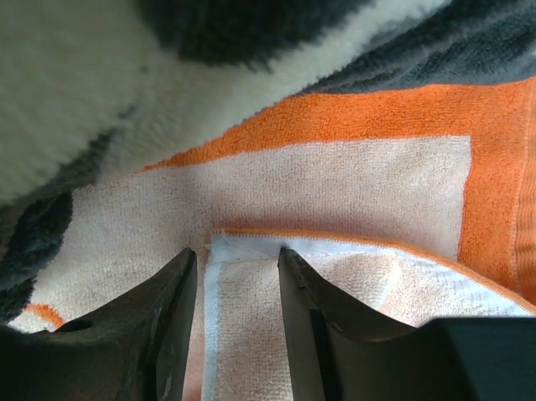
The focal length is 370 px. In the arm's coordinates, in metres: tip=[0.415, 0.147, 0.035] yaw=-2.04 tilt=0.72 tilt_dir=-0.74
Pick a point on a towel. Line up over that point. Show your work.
Towel: pixel (392, 175)
Where the gripper would land: (233, 246)
Error right in the picture ≈ 0.080 m
Error up in the picture ≈ 0.030 m
Picture right, in the arm's axes = (cos(yaw), sin(yaw)) = (cos(-2.04), sin(-2.04)) = (-0.452, -0.892)
Picture up, in the arm's axes = (-sin(yaw), cos(yaw)) = (0.892, -0.452)
Move = error right × picture right + error up × picture up = 0.080 × (-0.452, -0.892) + 0.030 × (0.892, -0.452) = (-0.009, -0.085) m
Goal = tip + move = (0.415, 0.147) + (-0.009, -0.085) = (0.406, 0.062) m
Distance to move = √((-0.009)² + (-0.085)²) = 0.085 m
Already lined up (within 0.02 m)? 0.085 ≥ 0.02, so no
